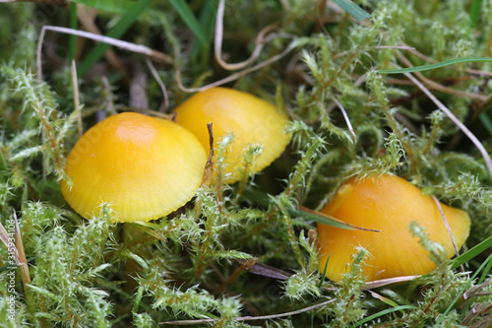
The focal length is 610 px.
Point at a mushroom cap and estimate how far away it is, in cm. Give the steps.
Position in the image: (393, 227)
Edges: (318, 232), (469, 223)
Size in pixels = sqrt((469 - 318)^2 + (232 - 223)^2) = 151 px
Real size ≈ 3.0 cm
Depth = focal length * real size / size in pixels = 610 * 3.0 / 151 = 12.1 cm
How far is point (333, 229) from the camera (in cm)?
12.4
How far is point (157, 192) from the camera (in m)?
0.116
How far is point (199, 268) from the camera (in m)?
0.123
